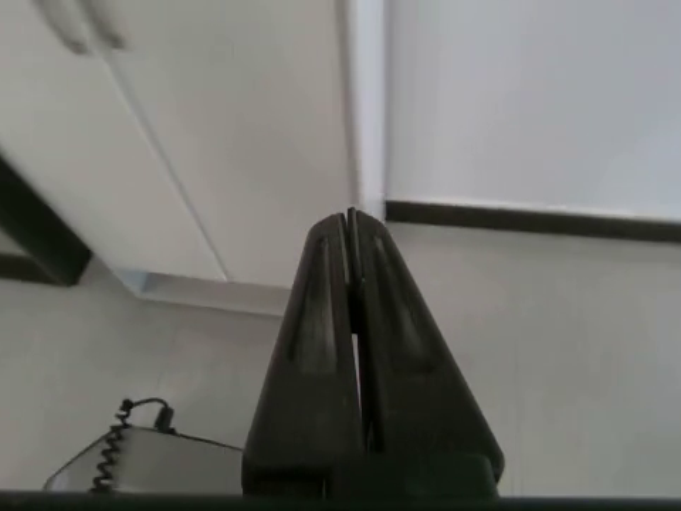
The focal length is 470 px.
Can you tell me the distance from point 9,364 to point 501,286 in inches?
43.35

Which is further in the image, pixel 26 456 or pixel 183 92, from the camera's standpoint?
pixel 26 456

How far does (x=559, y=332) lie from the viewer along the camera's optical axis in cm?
97.3

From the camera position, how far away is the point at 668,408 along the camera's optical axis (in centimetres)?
90.7

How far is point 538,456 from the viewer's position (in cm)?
88.5

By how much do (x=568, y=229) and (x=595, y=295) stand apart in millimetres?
167

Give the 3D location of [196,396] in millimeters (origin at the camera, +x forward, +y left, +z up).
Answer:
(958, 305, -296)

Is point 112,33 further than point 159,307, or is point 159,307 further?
point 159,307

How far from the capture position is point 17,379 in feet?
3.217

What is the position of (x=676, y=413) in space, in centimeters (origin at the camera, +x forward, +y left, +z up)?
(90.3, -62.4, -29.6)

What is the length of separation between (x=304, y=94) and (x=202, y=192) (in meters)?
0.319

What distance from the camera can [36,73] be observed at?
0.594 metres

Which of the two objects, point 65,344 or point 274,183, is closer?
point 274,183

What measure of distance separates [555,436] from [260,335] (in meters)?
0.612

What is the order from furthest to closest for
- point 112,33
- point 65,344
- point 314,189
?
1. point 65,344
2. point 314,189
3. point 112,33

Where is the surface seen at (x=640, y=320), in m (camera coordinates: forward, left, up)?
(0.975, -0.604, -0.131)

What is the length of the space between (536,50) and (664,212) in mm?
545

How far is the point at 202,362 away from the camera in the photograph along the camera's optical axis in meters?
0.986

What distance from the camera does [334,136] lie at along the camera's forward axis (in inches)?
24.18

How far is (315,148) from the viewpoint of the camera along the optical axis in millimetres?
642

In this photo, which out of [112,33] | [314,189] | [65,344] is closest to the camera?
[112,33]

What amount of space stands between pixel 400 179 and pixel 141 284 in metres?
0.686

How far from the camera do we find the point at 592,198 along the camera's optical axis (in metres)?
1.144
